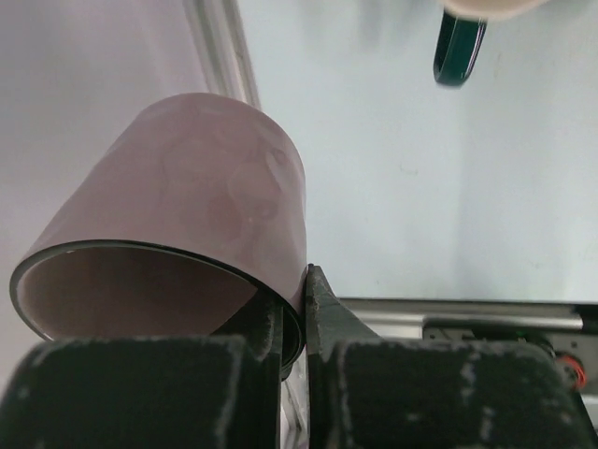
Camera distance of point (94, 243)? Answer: Approx. 3.4 in.
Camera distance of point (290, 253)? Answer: Approx. 4.4 in.
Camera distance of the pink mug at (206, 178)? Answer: Approx. 4.1 in.
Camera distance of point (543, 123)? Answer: Approx. 11.1 in.
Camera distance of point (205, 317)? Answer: Approx. 5.9 in.
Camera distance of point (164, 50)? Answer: Approx. 12.2 in.
